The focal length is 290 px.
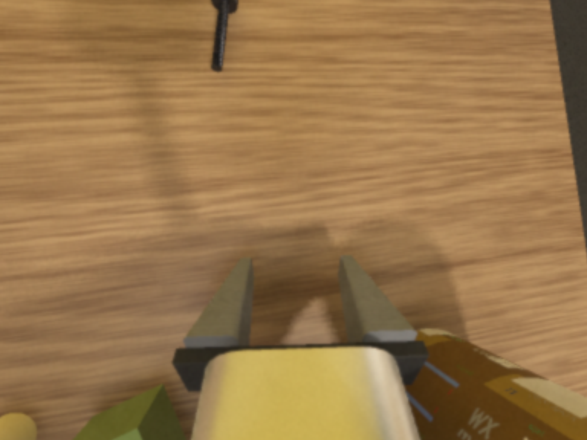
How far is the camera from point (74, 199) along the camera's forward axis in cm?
14.7

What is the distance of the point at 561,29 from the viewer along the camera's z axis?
1305 mm

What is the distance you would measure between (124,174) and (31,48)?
0.257 feet

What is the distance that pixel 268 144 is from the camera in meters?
0.164

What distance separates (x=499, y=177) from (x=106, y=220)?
0.233 metres

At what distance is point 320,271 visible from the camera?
16.4cm

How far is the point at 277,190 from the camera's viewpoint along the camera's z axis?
0.163 meters

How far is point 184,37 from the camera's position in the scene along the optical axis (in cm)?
16.0

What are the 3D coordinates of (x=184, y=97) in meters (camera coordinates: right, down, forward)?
(-0.060, -0.067, 0.158)

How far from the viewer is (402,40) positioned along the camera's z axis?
181 mm

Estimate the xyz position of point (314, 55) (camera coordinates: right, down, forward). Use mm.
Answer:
(12, -97, 171)

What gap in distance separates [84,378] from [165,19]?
0.192 metres

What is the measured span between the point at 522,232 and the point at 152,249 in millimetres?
224

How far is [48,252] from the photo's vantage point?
143mm
